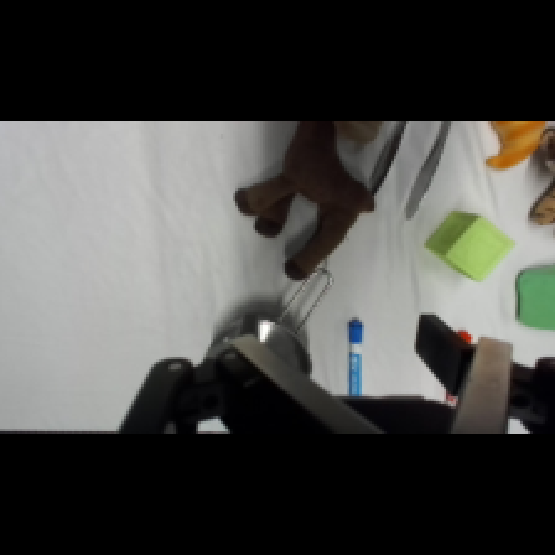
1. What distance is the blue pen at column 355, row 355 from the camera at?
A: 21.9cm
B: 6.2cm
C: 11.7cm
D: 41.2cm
D
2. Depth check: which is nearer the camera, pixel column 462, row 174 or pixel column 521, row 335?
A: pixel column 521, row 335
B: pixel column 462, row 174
B
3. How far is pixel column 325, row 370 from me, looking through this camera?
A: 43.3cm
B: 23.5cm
A
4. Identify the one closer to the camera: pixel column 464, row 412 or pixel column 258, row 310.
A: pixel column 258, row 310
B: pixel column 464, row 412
B
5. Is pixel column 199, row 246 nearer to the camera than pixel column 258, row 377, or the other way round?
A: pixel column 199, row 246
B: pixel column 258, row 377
B
